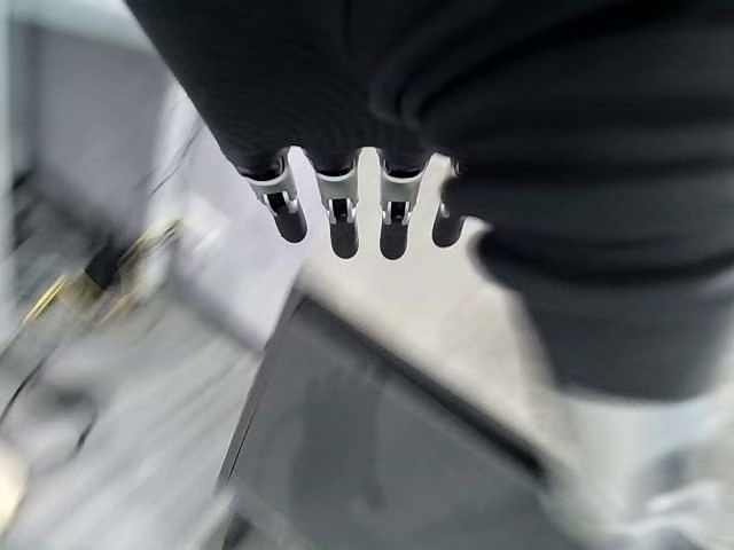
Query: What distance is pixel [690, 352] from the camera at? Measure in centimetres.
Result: 9.9cm
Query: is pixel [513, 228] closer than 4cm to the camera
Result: no
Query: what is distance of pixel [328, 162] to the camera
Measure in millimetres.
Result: 103mm
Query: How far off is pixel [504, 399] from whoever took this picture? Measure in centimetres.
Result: 34.5cm
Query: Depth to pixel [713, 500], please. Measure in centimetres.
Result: 26.5cm
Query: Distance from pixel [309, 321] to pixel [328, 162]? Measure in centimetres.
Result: 30.9cm
